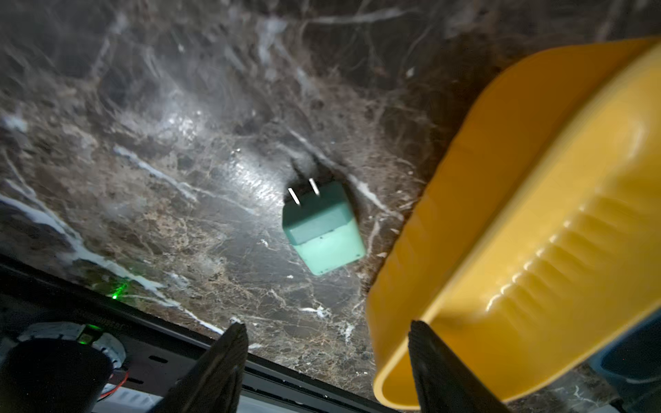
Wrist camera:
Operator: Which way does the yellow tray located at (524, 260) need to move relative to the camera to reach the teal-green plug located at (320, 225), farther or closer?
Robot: closer
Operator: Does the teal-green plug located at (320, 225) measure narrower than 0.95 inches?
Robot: no
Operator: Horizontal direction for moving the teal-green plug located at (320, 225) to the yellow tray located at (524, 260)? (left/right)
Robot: right
